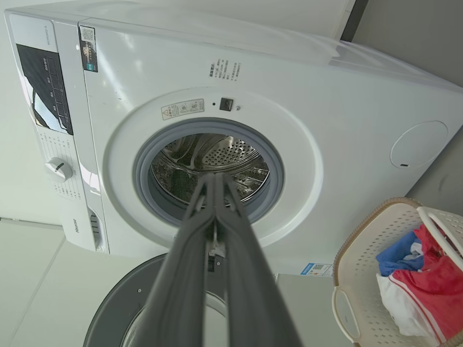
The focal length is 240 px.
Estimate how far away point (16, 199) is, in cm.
146.7
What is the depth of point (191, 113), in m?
0.46
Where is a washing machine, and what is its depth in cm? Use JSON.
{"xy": [177, 94], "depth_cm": 42.7}
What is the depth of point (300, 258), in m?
0.70
